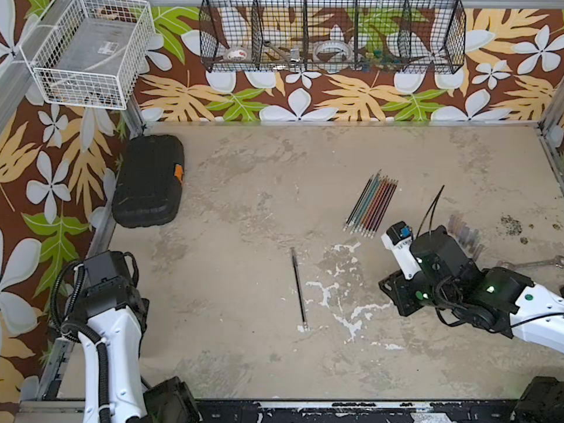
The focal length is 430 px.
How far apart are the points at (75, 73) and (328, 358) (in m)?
0.707
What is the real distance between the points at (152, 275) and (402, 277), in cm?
55.7
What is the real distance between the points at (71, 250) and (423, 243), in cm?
77.6
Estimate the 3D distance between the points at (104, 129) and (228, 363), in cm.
66.6
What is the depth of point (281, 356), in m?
0.838
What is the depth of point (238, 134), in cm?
122.5
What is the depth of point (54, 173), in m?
0.893
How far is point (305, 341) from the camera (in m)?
0.855
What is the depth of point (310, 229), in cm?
101.9
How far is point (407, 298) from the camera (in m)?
0.717
